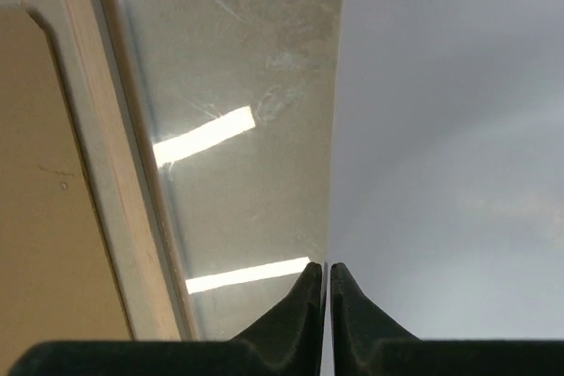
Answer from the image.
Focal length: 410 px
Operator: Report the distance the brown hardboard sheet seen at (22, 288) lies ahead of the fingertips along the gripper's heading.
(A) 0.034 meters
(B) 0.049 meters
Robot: B
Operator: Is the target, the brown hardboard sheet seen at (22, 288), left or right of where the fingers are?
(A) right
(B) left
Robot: B
